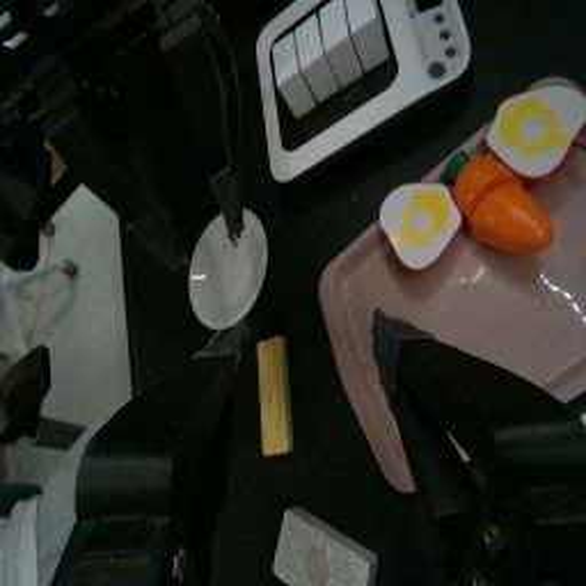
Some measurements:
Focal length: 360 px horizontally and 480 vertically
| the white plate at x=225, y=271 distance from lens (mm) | 379 |
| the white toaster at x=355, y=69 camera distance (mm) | 306 |
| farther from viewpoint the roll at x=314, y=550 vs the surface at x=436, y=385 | roll at x=314, y=550 |
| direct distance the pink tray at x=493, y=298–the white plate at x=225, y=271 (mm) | 248 |
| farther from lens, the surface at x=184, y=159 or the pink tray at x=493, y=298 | surface at x=184, y=159 |
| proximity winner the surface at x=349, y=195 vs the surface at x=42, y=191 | surface at x=349, y=195 |
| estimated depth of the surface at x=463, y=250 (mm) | 264 |
